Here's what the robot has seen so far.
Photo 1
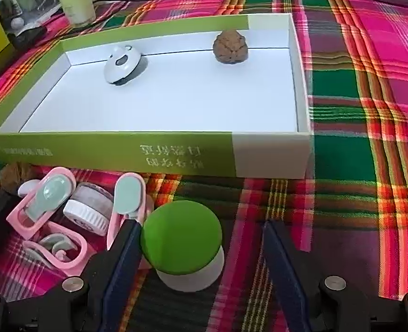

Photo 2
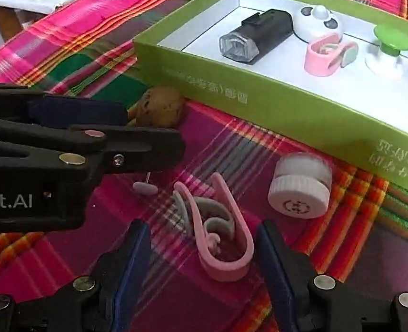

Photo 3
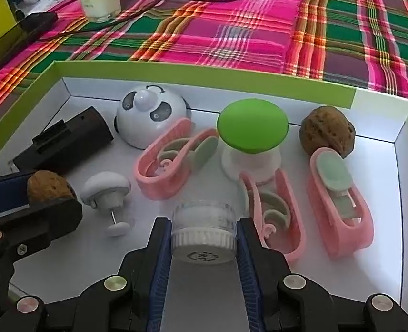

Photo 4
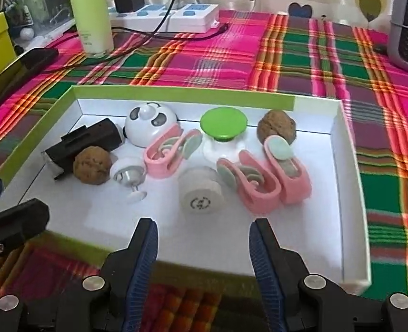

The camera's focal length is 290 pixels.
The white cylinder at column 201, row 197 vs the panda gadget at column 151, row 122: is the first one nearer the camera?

Yes.

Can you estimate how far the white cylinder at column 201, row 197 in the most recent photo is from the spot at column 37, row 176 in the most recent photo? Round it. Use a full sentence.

A straight line from the spot at column 37, row 176 in the most recent photo to the white cylinder at column 201, row 197 in the most recent photo would be 15 centimeters long.

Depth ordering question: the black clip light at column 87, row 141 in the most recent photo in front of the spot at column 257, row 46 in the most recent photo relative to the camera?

Yes.

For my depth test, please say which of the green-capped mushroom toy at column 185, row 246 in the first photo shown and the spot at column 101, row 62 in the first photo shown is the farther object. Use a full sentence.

Of the green-capped mushroom toy at column 185, row 246 in the first photo shown and the spot at column 101, row 62 in the first photo shown, the more distant from the viewpoint is the spot at column 101, row 62 in the first photo shown.

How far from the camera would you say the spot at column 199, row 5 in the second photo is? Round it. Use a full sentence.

From the look of it, the spot at column 199, row 5 in the second photo is 21 centimeters from the camera.

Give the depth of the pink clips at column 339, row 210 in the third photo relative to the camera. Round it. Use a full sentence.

The pink clips at column 339, row 210 in the third photo sits 11 centimeters from the camera.

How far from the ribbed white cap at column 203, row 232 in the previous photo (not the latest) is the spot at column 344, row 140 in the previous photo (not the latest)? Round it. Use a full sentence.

From the spot at column 344, row 140 in the previous photo (not the latest) to the ribbed white cap at column 203, row 232 in the previous photo (not the latest) it is 8 centimeters.

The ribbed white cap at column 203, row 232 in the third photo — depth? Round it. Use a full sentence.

The ribbed white cap at column 203, row 232 in the third photo lies at roughly 11 centimeters from the camera.

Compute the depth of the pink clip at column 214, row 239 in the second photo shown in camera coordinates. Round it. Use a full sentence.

From the lens, the pink clip at column 214, row 239 in the second photo shown is about 11 centimeters away.

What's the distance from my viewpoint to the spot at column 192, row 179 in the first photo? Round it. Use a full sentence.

Seen from the camera, the spot at column 192, row 179 in the first photo lies at a depth of 17 centimeters.

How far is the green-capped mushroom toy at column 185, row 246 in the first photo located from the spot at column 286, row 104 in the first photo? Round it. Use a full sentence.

The estimated distance from the spot at column 286, row 104 in the first photo to the green-capped mushroom toy at column 185, row 246 in the first photo is 13 centimeters.

